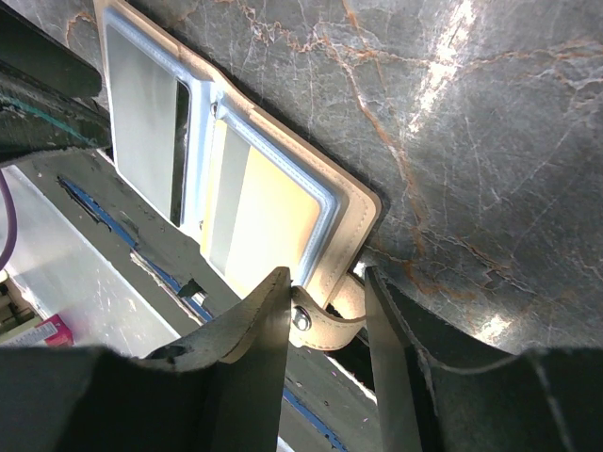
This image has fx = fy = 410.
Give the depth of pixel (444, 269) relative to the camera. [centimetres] The distance from the camera to pixel (444, 269) is 12.8 cm.
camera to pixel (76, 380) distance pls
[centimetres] From the viewpoint of this photo, pixel (76, 380) is 3.4 cm away.
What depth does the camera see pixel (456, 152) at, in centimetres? The distance from the camera to pixel (456, 152) is 10.8 cm.
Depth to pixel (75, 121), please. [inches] In camera coordinates, pixel (75, 121) has a depth of 6.7 in.
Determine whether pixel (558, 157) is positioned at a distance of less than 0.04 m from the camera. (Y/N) N
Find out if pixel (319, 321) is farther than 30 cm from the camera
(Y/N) N
